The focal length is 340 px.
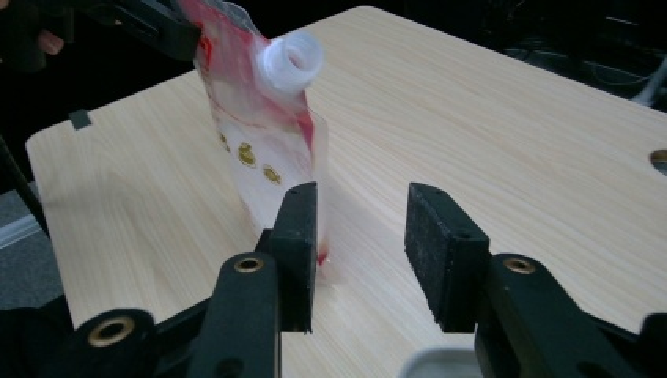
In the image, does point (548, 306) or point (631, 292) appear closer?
point (548, 306)

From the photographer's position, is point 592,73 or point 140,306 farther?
point 592,73

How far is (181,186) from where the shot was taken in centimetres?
35.9

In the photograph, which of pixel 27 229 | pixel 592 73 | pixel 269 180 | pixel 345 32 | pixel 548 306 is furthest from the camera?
pixel 592 73

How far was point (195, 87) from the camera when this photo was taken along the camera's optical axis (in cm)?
48.9

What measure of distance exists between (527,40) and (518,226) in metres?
1.861

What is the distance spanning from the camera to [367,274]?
0.914 feet

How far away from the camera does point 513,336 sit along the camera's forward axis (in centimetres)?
5.8

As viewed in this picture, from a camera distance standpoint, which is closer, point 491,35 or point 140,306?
point 140,306

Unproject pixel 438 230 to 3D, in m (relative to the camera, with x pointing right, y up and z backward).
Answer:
(0.025, -0.010, -0.079)

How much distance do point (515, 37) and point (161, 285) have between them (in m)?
1.997

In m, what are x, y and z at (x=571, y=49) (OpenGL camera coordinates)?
(1.117, 0.652, -1.577)

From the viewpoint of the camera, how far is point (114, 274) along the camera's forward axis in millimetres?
293

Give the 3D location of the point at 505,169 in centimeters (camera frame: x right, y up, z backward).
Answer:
(17.6, 2.1, -34.5)

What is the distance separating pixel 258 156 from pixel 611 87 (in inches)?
72.11

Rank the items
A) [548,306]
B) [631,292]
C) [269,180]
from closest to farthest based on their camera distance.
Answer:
1. [548,306]
2. [269,180]
3. [631,292]

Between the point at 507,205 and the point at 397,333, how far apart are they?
0.161 m

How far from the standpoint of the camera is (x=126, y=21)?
182 mm

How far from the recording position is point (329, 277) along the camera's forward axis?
0.915 ft

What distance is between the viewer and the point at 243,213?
32.9 centimetres

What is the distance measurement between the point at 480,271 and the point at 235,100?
14.7 centimetres

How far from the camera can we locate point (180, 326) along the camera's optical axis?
6.4 cm

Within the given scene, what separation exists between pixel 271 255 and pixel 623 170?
400 millimetres
